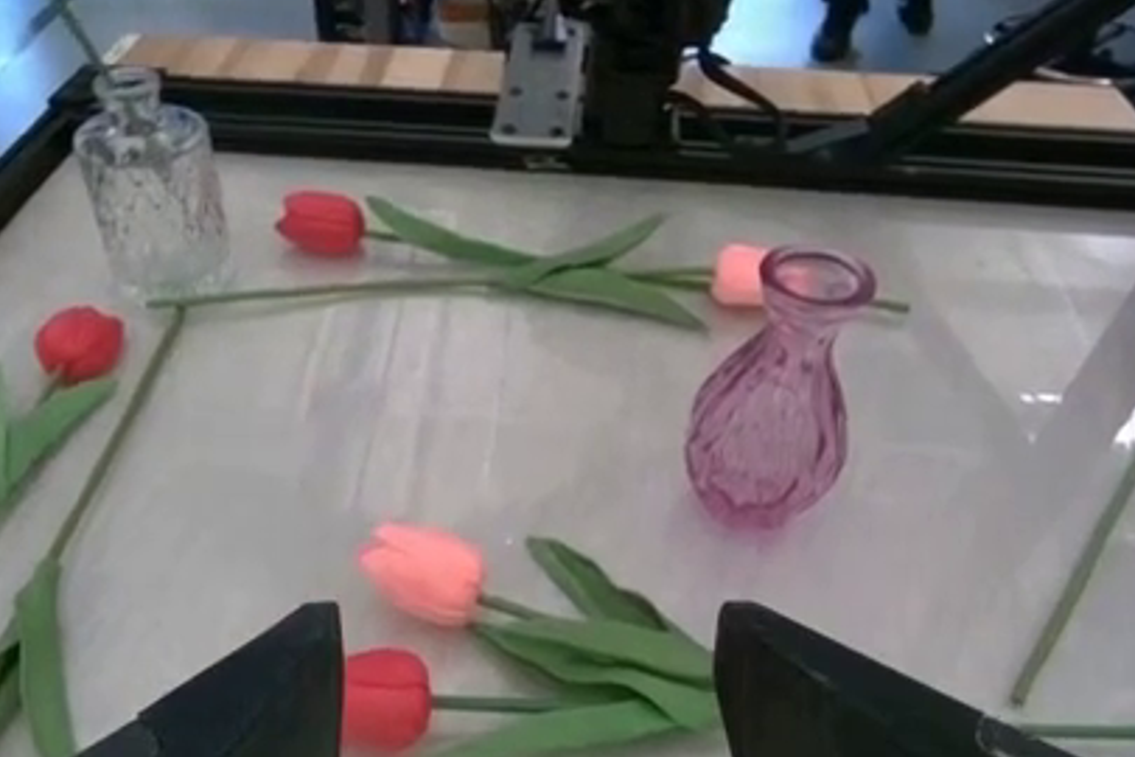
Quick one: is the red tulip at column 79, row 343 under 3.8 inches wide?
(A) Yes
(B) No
A

